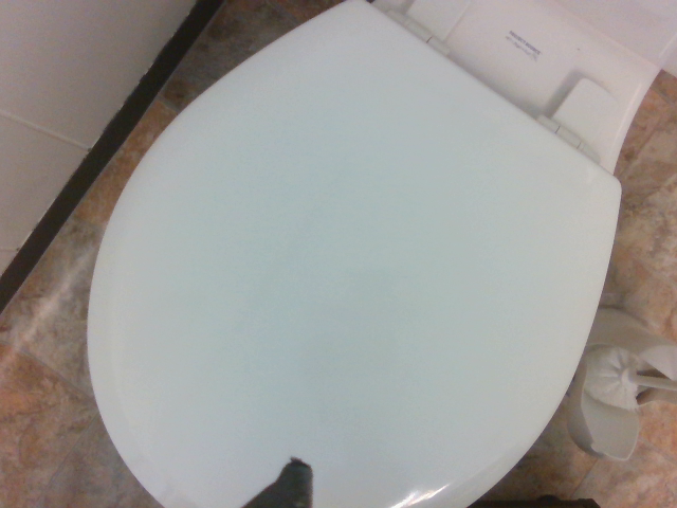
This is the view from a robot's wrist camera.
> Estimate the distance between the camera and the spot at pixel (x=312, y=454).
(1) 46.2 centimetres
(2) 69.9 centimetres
(1) 46.2 centimetres
